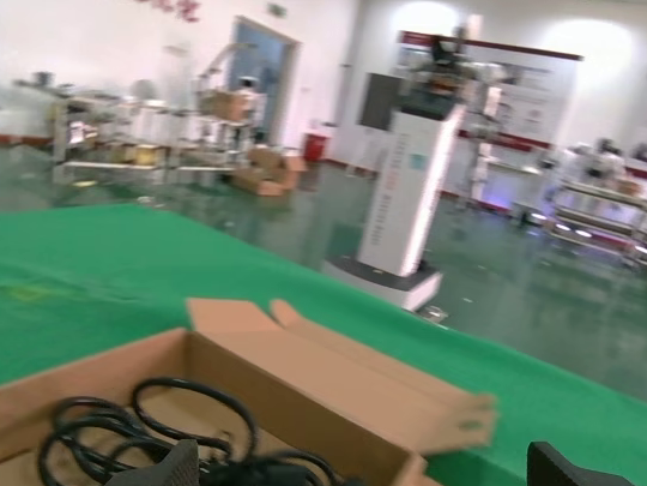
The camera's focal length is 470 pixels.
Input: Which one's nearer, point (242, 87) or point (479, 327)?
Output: Point (479, 327)
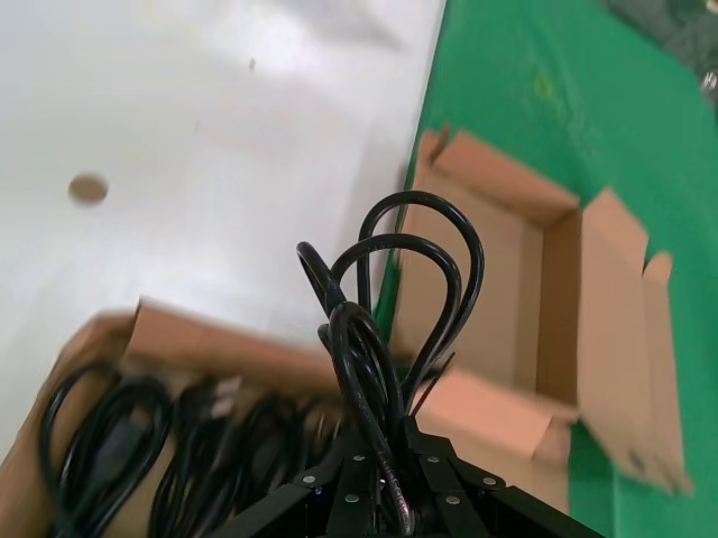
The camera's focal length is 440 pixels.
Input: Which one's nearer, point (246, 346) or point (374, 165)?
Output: Point (246, 346)
